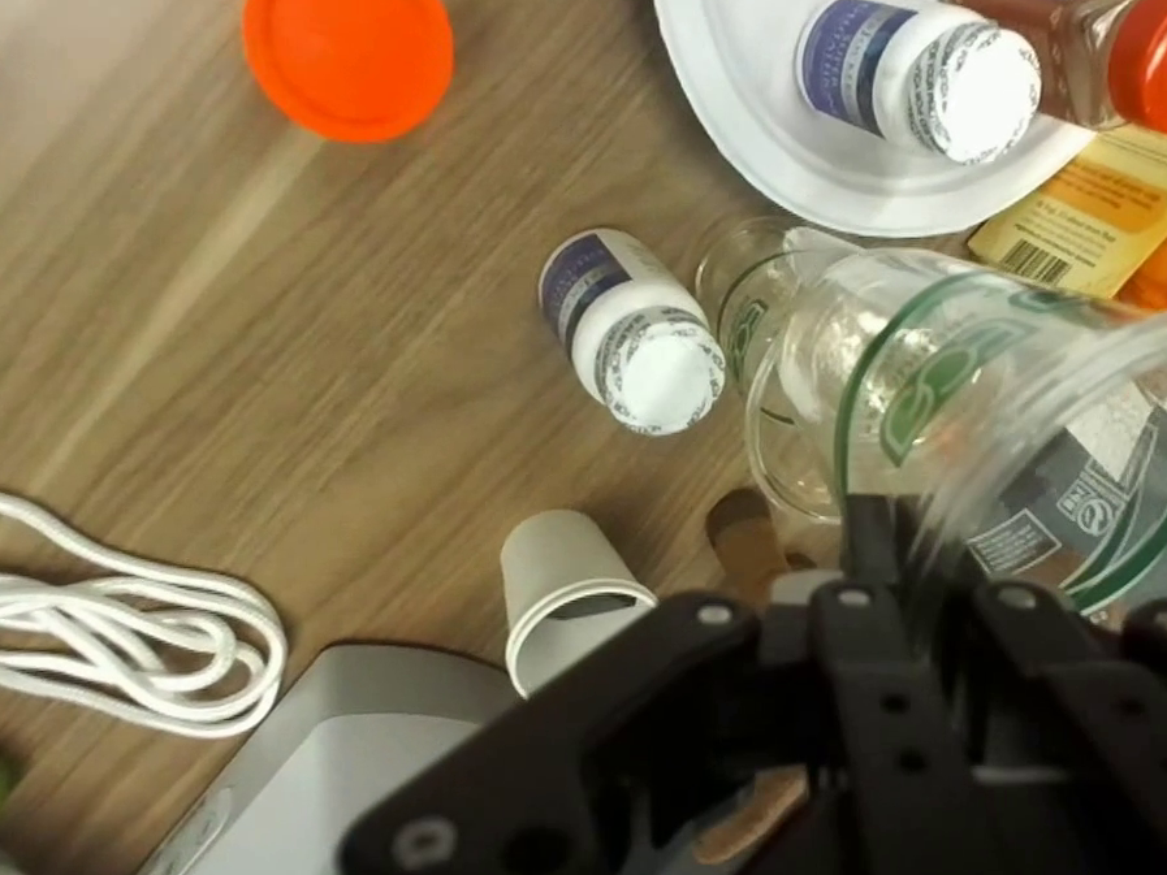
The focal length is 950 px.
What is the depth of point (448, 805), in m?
0.089
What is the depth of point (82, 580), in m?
0.343
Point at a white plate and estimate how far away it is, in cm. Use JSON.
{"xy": [739, 1], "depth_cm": 32.5}
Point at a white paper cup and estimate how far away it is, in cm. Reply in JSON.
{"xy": [560, 561], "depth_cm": 36.7}
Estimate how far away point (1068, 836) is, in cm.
8.8
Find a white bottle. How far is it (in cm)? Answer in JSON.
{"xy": [912, 69], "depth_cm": 28.6}
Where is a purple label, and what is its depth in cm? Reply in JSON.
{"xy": [583, 274], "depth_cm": 31.8}
